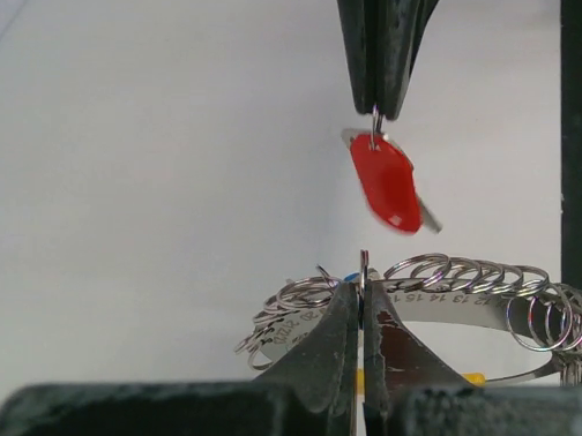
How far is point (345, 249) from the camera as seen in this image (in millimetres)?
350

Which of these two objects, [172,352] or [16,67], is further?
[16,67]

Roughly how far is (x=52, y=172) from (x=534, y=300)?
49.8cm

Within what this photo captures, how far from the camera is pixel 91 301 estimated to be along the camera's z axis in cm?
42.1

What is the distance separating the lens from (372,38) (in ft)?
0.407

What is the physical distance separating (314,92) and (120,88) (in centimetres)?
23.5

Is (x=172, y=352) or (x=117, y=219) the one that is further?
(x=117, y=219)

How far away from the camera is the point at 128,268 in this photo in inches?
16.72

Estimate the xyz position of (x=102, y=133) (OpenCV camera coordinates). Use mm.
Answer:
(-186, -84, 536)

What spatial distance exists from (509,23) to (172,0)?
40.1cm

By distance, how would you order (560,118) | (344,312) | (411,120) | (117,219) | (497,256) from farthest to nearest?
(117,219) → (411,120) → (560,118) → (497,256) → (344,312)

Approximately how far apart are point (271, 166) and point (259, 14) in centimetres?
21.1

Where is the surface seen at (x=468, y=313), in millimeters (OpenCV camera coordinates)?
(58, 31, 155)

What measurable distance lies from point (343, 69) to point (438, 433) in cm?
44.5

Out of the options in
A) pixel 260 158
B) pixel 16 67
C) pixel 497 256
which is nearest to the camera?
pixel 497 256

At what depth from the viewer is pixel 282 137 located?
17.05 inches

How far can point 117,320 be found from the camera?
15.77 inches

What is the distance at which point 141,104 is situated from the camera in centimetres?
53.6

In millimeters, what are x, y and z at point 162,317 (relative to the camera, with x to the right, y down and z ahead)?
(-94, 74, 385)

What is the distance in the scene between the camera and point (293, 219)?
38.3 centimetres

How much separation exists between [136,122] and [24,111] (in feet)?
0.569

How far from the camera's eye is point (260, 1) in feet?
1.819

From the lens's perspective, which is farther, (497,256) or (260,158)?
(260,158)
